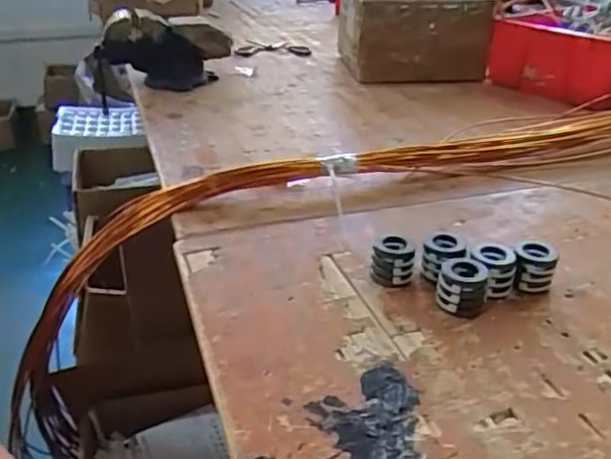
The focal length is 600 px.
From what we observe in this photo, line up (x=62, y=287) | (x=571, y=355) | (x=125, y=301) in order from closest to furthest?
(x=571, y=355) → (x=62, y=287) → (x=125, y=301)

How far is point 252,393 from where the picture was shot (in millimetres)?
514

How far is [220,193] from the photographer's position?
83.3 centimetres

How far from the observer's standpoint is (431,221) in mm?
808

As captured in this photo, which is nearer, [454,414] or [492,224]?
[454,414]

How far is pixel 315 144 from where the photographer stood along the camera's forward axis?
1060mm

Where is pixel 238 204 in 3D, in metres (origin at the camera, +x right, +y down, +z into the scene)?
(-0.093, -0.035, 0.840)

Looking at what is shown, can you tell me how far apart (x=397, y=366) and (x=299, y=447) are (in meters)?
0.128

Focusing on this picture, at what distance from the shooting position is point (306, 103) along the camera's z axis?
4.208 ft

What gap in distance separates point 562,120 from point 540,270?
54.9 centimetres

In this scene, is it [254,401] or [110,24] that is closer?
[254,401]

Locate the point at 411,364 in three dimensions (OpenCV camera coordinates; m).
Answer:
(0.096, 0.122, 0.551)

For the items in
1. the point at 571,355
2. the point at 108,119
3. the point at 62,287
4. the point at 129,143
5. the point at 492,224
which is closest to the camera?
the point at 571,355

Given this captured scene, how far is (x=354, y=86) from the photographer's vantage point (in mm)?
1409

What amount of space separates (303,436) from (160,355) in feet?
2.206

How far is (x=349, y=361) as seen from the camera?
55.8 centimetres

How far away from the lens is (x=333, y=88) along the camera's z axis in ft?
4.698

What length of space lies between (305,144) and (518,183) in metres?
0.364

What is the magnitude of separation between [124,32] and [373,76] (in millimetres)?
604

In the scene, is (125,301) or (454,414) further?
(125,301)

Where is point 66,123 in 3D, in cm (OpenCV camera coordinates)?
(-85.3, -37.8, 215.5)

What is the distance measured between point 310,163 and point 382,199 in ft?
0.388

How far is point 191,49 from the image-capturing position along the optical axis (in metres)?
1.395
